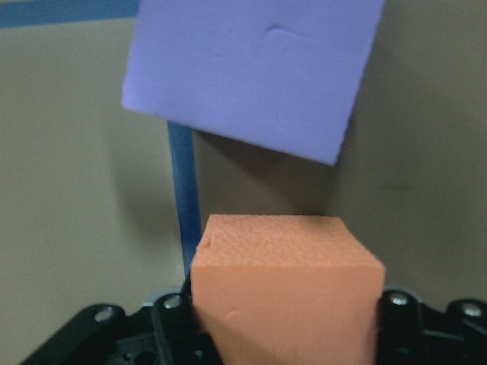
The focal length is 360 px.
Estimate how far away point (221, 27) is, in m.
0.090
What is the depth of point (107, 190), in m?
0.164
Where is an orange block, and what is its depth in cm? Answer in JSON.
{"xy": [285, 289], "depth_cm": 10.4}
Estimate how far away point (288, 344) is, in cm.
10.9
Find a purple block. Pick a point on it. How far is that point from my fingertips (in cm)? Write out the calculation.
Where the fingertips would meet: pixel (275, 267), depth ~ 15.9 cm
Purple block: pixel (251, 72), depth ~ 9.2 cm
Ahead = object depth - fingertip depth = 9.2 - 15.9 = -6.7 cm
Right of the fingertips ~ -1.1 cm
Down from the fingertips ~ -6.7 cm
Straight-line distance = sqrt(ahead**2 + right**2 + down**2) = sqrt((-6.7)**2 + (-1.1)**2 + (-6.7)**2) = 9.5 cm
